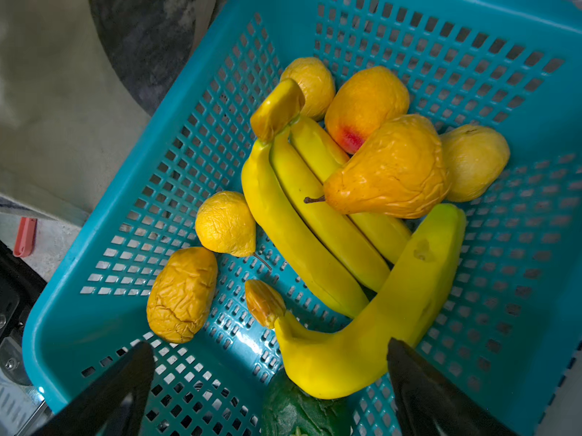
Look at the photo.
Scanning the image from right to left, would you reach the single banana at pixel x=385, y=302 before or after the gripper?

before

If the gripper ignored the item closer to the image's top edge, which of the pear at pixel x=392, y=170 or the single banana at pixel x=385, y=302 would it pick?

the single banana

